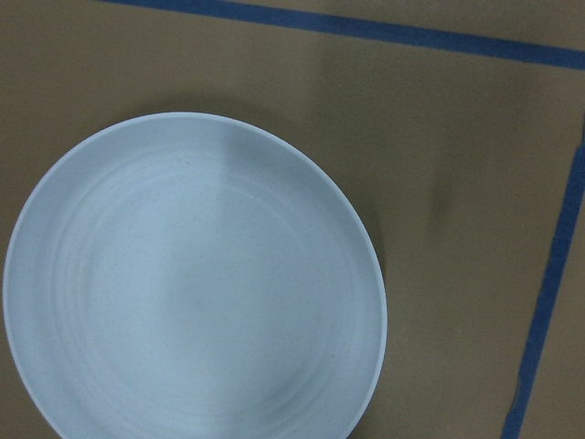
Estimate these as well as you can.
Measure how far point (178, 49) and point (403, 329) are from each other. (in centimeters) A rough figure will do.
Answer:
22
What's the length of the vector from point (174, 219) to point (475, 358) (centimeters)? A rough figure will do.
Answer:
20
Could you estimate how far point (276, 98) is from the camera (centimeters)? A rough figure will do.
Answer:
25
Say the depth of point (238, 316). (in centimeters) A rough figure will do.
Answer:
26
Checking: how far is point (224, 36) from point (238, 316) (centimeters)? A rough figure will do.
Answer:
17
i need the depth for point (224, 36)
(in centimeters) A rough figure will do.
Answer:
25
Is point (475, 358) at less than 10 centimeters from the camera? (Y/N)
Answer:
N.
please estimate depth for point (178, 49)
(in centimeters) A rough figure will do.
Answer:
26
